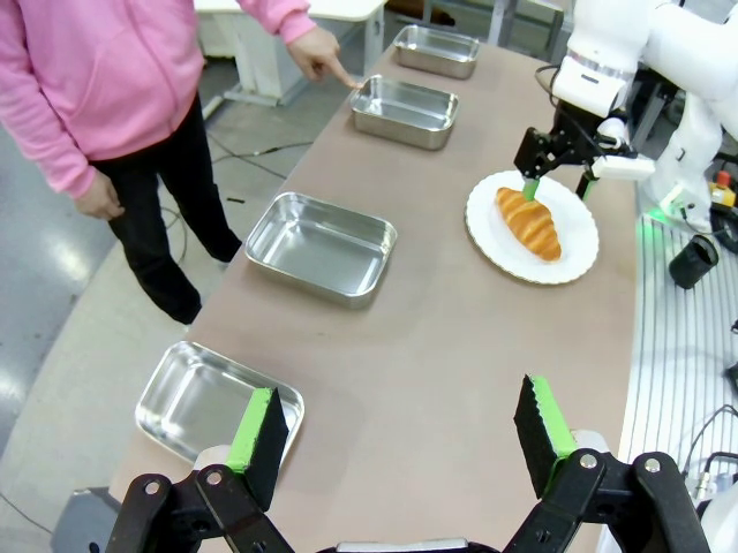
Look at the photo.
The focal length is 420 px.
Query: Determine whether the spot at <228, 201> is located at a distance greater than 900 millimetres from the camera. Reply YES or NO.
Result: YES
Query: Which one's further back, the spot at <355, 72> or the spot at <697, 447>?
Result: the spot at <355, 72>
Query: Quick one: depth of the spot at <600, 47>? No need to be exact. Write numbers in words.
Result: three hundred fifty-one millimetres
Query: Am I right that the spot at <495, 358> is closer to the camera than the spot at <490, 20>, or not? Reply YES or NO.
Result: YES
Query: Please estimate how far the spot at <712, 429> lies from the spot at <697, 447>. No need to be exact. Write numbers in words.
Result: sixty-two millimetres
Query: Depth reading at the spot at <712, 429>? No need to be exact. Write numbers in words.
Result: five hundred ninety millimetres
